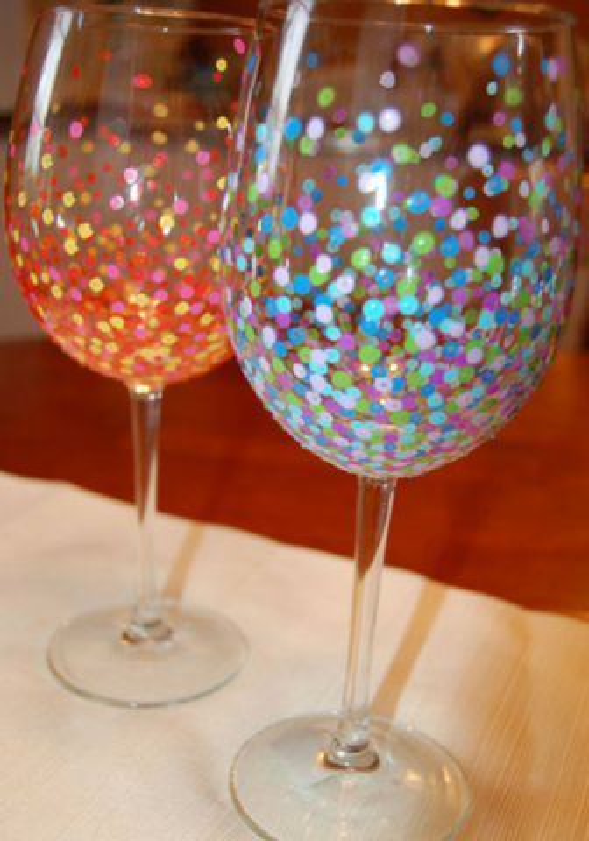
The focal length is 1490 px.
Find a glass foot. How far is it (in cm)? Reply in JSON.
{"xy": [146, 661], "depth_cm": 53.0}
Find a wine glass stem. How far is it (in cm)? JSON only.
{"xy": [361, 624], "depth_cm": 46.7}
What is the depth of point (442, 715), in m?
0.49
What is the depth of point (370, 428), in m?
0.41
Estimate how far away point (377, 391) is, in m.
0.40
